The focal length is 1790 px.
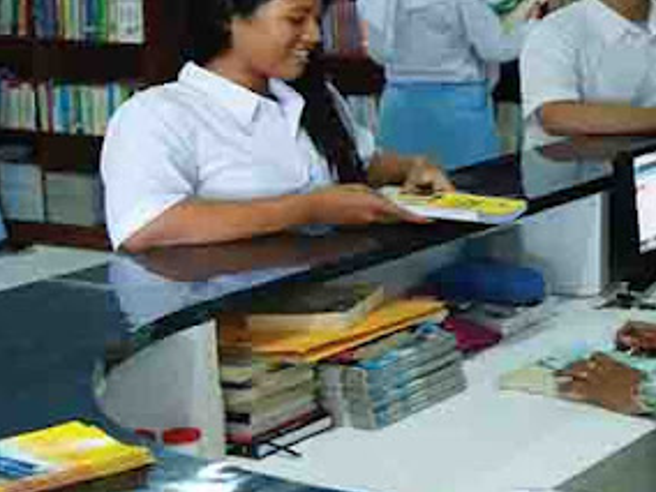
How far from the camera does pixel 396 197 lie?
339 cm

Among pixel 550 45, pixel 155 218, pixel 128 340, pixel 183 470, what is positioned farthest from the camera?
pixel 550 45

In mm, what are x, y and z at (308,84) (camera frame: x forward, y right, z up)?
(3454, -37, 310)

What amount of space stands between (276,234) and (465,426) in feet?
1.75

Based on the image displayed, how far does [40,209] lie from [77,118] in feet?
1.60

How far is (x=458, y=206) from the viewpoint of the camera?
3271mm

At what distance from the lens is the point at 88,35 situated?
8.32 m

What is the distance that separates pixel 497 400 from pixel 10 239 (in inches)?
232

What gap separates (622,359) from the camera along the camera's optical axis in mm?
3066

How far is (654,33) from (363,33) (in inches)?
128

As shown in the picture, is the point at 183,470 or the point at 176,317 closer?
the point at 183,470

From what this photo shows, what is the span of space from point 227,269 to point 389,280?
47 cm

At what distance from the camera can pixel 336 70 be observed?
797 centimetres

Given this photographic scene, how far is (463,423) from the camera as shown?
9.51ft

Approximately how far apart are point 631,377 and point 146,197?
2.92 feet

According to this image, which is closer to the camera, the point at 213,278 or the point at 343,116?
the point at 213,278

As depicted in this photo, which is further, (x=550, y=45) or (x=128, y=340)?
(x=550, y=45)

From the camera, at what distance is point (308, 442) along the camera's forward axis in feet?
9.25

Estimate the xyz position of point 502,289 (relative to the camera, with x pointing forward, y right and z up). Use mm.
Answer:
(3460, 337, -85)

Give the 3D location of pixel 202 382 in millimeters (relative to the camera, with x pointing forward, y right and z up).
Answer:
(2752, -192, -208)

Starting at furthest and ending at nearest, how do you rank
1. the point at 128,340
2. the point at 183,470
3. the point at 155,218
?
the point at 155,218
the point at 128,340
the point at 183,470

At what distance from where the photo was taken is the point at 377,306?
3.04 metres

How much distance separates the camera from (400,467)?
8.86 ft
